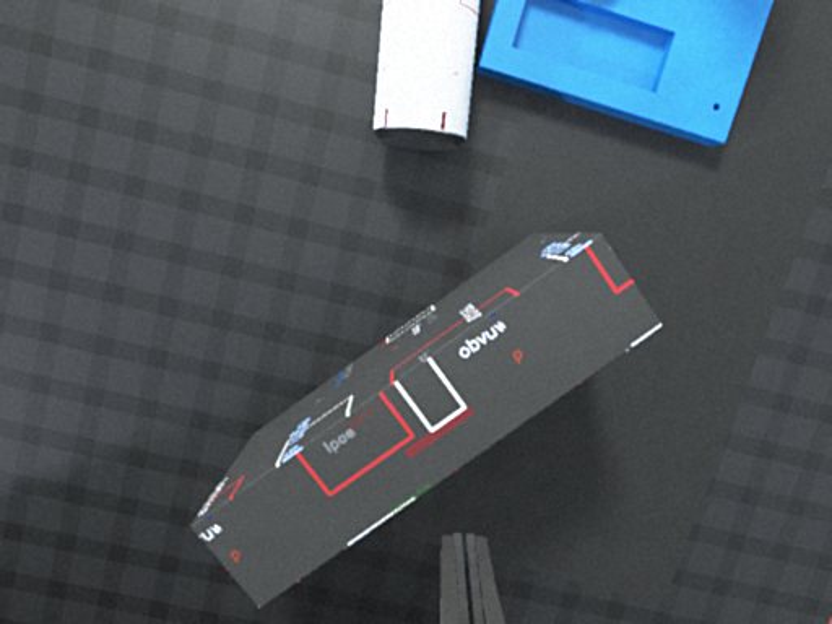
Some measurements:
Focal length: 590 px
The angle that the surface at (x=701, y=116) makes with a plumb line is 90°.
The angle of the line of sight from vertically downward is 8°.
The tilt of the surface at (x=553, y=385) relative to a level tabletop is 0°.
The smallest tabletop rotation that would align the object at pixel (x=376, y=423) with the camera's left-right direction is 36°.
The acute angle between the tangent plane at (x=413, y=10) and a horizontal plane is 22°.
